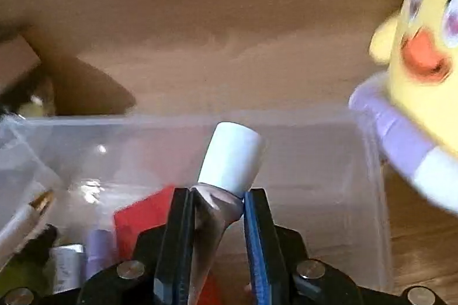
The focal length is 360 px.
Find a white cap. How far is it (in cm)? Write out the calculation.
Position in the image: (231, 160)
Opposite edges: (222, 188), (244, 126)
Size in the image = sqrt((244 - 222)**2 + (188 - 126)**2) = 66 px
Actual size ~ 2.4 cm
Depth = focal length * actual size / size in the image = 360 * 2.4 / 66 = 13.1 cm
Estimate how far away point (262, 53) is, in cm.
30.1
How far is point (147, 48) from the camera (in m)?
0.305
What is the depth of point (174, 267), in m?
0.077
